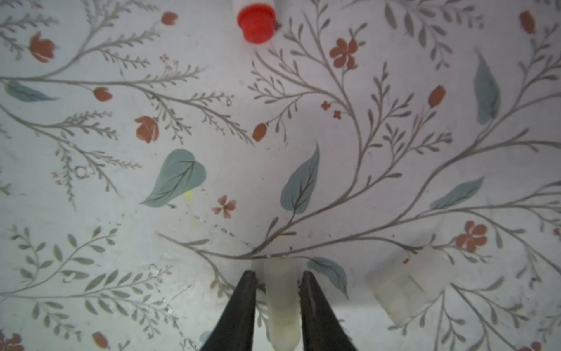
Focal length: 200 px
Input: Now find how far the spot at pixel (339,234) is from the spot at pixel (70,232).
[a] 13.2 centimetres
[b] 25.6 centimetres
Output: [a]
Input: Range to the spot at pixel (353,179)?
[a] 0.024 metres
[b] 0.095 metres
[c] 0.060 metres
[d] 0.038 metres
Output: [b]
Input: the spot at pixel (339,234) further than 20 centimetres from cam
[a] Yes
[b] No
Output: [b]
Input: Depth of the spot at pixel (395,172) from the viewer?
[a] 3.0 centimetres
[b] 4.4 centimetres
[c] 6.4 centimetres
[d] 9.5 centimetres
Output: [d]
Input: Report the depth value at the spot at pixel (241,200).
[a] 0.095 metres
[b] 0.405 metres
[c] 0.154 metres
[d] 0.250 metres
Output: [a]
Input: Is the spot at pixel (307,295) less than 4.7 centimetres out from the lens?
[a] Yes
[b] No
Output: [b]
